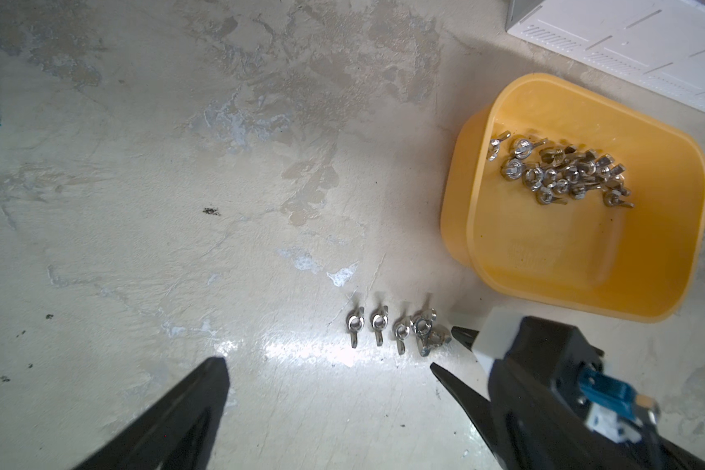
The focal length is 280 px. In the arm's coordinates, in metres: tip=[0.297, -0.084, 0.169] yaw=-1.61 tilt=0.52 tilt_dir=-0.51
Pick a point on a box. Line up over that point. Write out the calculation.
Box: pixel (548, 257)
Spot straight below the gripper: (318, 273)
Offset right in the image ≈ 0.245 m
Offset up in the image ≈ 0.006 m
Image right, in the arm's axes = (cos(yaw), sin(yaw)) = (cos(-1.61), sin(-1.61)) = (-0.039, -0.999)
Image up, in the arm's axes = (-sin(yaw), cos(yaw)) = (0.999, -0.039)
Move = offset right · image right + offset up · image up = 0.245 · (-0.039, -0.999) + 0.006 · (0.999, -0.039) = (-0.004, -0.245) m
Goal = tip + move = (0.297, -0.084) + (-0.004, -0.245) = (0.293, -0.329) m
Distance to move = √((-0.004)² + (-0.245)²) = 0.245 m
Already lined up (within 0.02 m)? 0.245 ≥ 0.02, so no
